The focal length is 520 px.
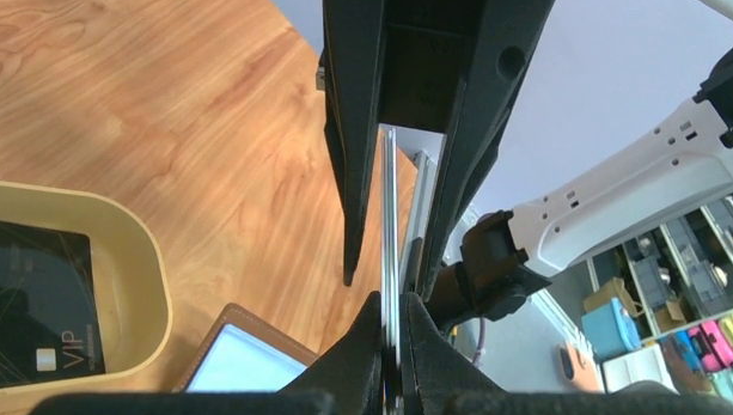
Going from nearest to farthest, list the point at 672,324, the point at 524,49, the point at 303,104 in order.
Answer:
1. the point at 524,49
2. the point at 303,104
3. the point at 672,324

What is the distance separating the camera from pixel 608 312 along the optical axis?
363.7cm

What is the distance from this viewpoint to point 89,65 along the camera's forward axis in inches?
15.36

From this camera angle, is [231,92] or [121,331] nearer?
[121,331]

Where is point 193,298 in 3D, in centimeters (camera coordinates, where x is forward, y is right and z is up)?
(35.7, -11.8, -6.2)

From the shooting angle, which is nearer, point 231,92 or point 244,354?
point 244,354

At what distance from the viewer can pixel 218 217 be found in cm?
41.1

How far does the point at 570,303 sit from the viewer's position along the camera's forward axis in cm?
397.9

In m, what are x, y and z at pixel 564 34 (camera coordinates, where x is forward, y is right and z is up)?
(0.681, 0.265, 0.231)

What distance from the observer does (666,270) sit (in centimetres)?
409.5

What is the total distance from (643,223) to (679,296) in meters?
4.205

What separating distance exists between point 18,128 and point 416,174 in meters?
0.513

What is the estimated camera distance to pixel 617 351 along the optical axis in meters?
3.505

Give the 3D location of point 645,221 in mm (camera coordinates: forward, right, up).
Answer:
(425, 238, -12)

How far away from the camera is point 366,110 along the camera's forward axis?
0.161m

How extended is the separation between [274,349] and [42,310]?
12.6 centimetres

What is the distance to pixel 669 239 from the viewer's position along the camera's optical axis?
4.123m

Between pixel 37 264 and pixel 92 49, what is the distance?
19.2 cm

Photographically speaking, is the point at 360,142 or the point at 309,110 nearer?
the point at 360,142

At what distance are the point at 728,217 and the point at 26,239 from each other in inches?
190.30

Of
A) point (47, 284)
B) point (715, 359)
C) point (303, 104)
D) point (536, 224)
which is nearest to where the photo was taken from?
point (47, 284)

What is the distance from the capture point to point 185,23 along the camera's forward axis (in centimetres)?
50.3

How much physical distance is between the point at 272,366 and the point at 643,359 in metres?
3.801
